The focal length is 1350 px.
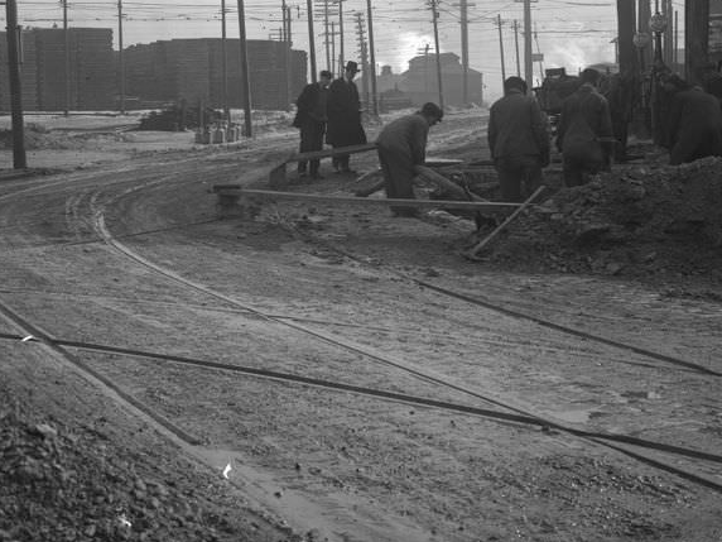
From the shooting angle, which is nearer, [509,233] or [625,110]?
[509,233]

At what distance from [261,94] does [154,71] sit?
6.44 meters

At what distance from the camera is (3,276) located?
1159 centimetres

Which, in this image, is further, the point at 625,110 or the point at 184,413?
the point at 625,110

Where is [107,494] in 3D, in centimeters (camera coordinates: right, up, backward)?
(-96, -85, -502)

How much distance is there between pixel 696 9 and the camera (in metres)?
16.5

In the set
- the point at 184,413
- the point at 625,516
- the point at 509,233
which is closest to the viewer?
the point at 625,516

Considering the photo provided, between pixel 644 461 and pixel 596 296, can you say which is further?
pixel 596 296

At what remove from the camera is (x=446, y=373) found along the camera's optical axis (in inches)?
319

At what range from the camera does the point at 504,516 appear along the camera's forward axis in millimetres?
5556

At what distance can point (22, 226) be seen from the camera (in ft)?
50.9

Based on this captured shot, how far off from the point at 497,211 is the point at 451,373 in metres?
5.83

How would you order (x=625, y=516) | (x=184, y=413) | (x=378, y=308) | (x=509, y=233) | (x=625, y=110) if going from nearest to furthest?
(x=625, y=516), (x=184, y=413), (x=378, y=308), (x=509, y=233), (x=625, y=110)

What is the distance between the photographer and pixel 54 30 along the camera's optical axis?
76947 millimetres

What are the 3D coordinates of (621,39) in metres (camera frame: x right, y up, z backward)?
(4.93, 4.39, -26.10)

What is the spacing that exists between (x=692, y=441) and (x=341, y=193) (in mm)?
12301

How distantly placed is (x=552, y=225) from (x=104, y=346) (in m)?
5.80

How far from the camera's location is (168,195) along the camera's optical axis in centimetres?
1936

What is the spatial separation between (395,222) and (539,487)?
963cm

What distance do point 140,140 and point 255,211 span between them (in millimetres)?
31242

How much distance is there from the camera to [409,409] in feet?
23.5

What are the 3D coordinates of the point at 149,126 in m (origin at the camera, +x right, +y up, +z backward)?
(-8.82, 6.02, -55.83)

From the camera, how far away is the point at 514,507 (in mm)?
5662
